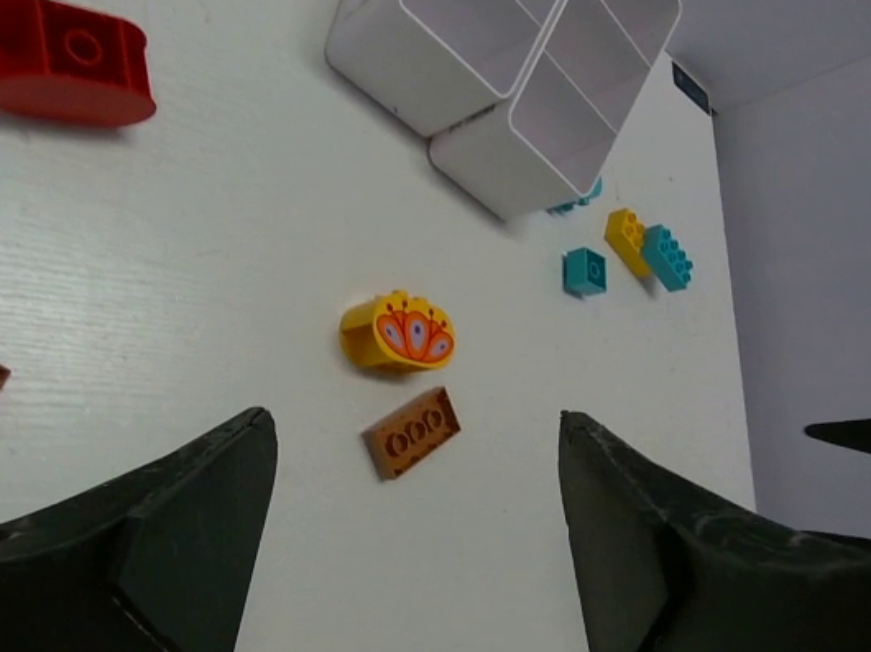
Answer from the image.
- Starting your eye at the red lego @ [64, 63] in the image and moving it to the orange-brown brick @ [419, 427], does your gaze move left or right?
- Right.
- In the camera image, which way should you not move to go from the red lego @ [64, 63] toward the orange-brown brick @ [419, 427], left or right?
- Left.
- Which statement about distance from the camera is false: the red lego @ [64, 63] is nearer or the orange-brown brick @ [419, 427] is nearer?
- The orange-brown brick is nearer.
